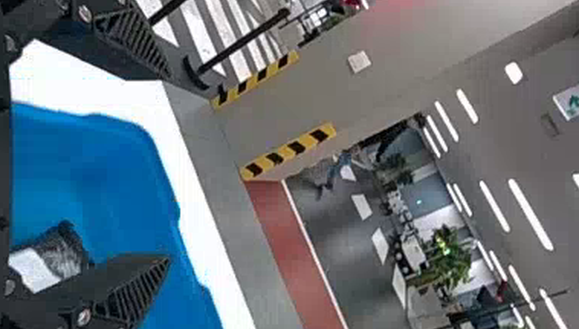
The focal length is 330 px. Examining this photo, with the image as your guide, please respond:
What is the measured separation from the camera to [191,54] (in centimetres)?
280.9

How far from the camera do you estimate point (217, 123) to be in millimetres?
2655

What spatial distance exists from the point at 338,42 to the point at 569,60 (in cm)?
201.1

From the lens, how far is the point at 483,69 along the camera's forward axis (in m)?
2.432

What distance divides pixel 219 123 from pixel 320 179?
269.5 centimetres

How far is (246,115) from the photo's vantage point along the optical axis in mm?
2590

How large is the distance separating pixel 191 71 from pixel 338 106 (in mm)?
1202

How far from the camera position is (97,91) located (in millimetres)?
467

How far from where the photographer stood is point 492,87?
4.575 metres

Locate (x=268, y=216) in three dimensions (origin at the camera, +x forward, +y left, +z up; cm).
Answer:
(279.1, 18.0, -43.6)

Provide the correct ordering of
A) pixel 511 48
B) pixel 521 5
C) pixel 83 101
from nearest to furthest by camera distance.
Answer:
pixel 83 101, pixel 521 5, pixel 511 48

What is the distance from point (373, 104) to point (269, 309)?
149.6 cm

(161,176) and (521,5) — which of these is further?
(521,5)

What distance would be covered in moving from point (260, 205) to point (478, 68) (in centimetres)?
193.6

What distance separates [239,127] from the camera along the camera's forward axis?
260.2 centimetres

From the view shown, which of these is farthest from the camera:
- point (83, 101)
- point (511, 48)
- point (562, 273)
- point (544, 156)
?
point (562, 273)

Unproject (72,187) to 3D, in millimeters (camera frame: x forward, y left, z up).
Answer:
(378, 249, -26)

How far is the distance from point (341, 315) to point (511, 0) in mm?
2861

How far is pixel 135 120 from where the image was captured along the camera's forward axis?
0.513 meters

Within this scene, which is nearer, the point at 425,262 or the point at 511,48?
the point at 511,48

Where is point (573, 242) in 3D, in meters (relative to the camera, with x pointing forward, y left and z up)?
(4.562, -3.931, -1.080)

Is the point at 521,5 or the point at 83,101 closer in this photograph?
the point at 83,101

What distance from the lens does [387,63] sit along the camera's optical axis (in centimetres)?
224.5
